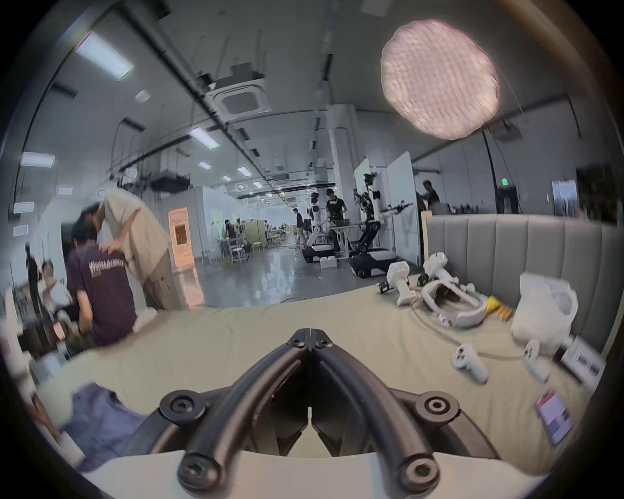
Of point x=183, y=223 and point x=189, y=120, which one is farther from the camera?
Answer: point x=183, y=223
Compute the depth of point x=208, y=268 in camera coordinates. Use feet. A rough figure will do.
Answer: 17
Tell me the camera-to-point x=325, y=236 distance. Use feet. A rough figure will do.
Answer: 14
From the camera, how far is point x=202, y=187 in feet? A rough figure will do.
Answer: 20
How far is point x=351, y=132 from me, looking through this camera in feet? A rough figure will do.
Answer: 18
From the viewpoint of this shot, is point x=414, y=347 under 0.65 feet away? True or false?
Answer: False
